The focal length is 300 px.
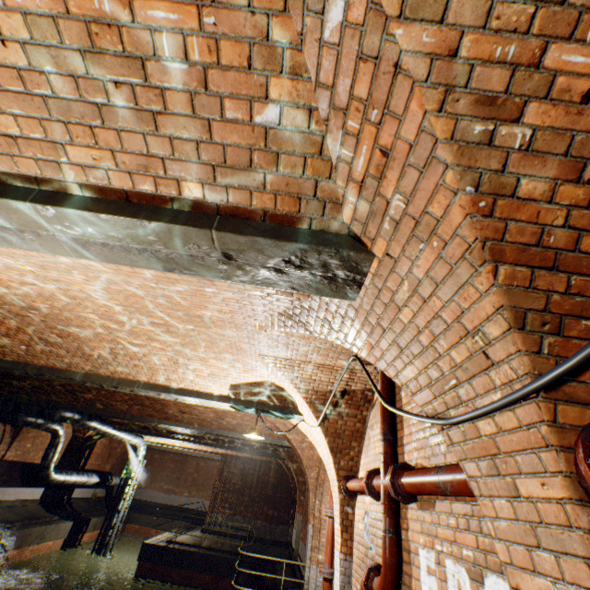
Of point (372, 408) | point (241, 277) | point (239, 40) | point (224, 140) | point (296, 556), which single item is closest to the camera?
point (239, 40)

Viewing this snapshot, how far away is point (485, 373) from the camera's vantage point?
1.51m

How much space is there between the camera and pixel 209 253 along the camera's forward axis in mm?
2113

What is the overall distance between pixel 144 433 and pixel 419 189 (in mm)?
17125

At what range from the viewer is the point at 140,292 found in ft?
11.6

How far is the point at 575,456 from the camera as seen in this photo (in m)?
1.20

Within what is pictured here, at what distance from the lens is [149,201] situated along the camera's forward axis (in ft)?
6.53

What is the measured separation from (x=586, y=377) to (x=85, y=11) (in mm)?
2784

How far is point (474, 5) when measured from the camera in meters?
1.07

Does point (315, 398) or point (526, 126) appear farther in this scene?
point (315, 398)

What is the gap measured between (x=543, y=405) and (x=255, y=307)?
2.63 metres

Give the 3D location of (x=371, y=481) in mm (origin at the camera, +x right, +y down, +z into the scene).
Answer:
(1018, 2499, 3949)

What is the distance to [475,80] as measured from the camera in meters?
1.16

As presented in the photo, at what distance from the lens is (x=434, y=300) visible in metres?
1.67

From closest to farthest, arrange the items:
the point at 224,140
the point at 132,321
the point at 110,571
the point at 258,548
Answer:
1. the point at 224,140
2. the point at 132,321
3. the point at 258,548
4. the point at 110,571

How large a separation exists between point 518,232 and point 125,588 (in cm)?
3101

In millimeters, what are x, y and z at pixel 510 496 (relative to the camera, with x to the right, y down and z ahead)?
(1073, 1004, 1471)

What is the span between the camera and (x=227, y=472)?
18094mm

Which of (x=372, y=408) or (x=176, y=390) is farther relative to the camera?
(x=176, y=390)

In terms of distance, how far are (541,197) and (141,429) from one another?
17292 mm

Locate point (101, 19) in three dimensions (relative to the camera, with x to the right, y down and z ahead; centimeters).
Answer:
(-90, -128, 137)

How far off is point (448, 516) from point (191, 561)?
672 inches

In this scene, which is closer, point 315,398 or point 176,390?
point 315,398
